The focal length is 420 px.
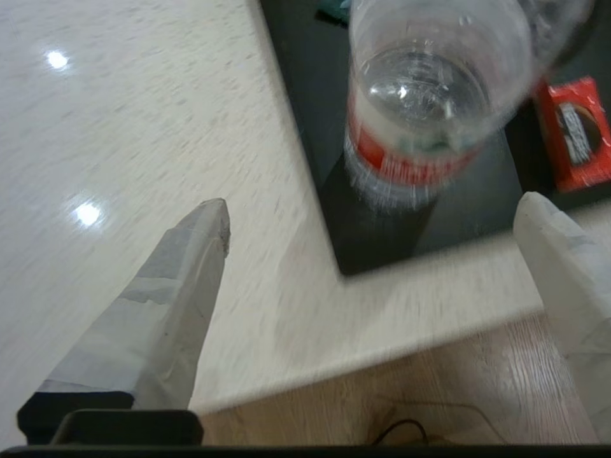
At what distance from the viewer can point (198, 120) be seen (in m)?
0.289

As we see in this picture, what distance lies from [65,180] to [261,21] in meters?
0.173

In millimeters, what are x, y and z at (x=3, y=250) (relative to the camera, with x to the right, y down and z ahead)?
(-196, 14, 282)

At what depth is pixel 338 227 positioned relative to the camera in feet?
0.852

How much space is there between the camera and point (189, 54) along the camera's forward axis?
299mm

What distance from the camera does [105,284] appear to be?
0.890ft

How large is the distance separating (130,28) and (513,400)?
1.066 m

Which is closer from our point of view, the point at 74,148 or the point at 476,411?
the point at 74,148

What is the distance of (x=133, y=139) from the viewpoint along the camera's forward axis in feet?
0.952

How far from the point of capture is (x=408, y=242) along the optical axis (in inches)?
10.04

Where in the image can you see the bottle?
[429,108]

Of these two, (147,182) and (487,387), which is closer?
(147,182)

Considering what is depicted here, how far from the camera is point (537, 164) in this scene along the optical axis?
255mm

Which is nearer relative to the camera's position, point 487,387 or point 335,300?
point 335,300

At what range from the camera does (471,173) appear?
0.259 meters

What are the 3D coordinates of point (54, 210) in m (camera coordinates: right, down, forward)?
(-0.165, -0.012, 0.284)

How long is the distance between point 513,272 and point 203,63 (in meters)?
0.252

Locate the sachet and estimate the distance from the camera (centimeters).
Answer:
(578,134), 23.8 centimeters

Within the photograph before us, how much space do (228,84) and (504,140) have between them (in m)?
0.190
